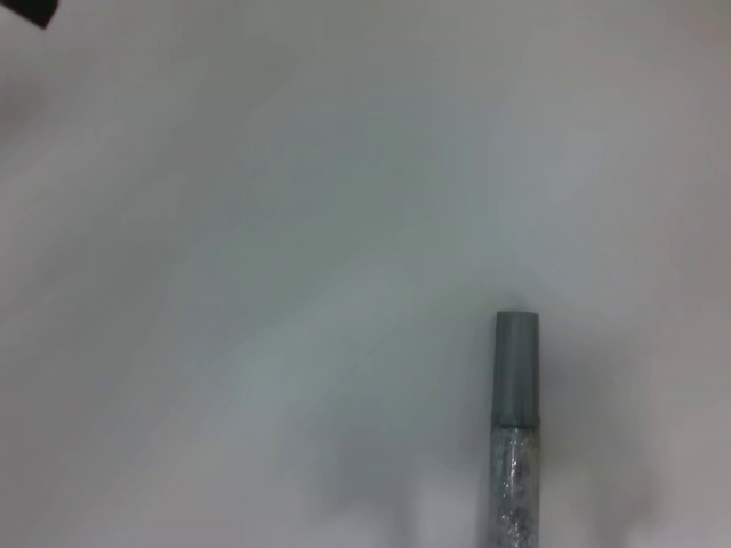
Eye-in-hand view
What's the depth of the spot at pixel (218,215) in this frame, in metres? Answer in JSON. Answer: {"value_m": 0.222}
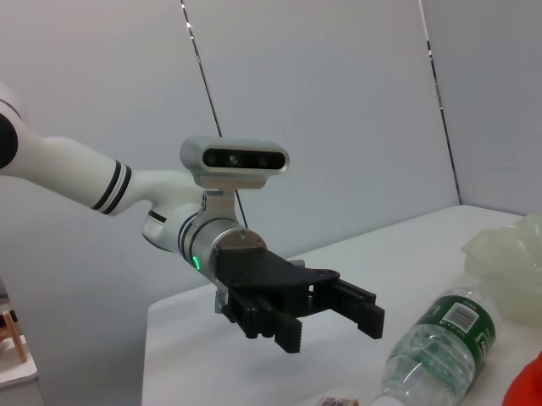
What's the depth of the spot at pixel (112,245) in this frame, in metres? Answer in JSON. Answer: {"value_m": 0.864}
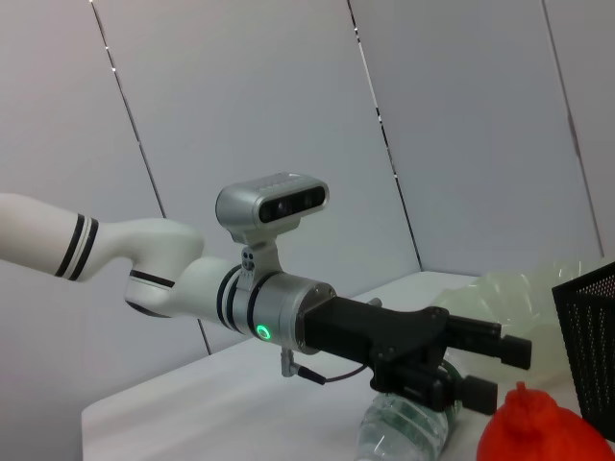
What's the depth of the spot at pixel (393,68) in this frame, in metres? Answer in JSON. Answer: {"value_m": 0.943}
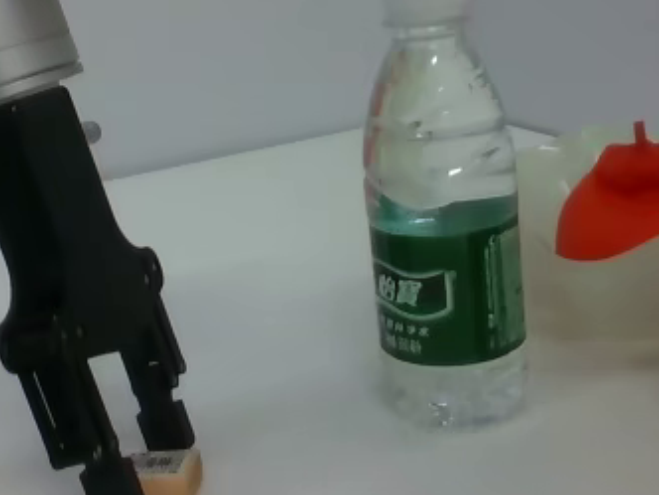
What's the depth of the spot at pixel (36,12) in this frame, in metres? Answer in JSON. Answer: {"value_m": 0.385}
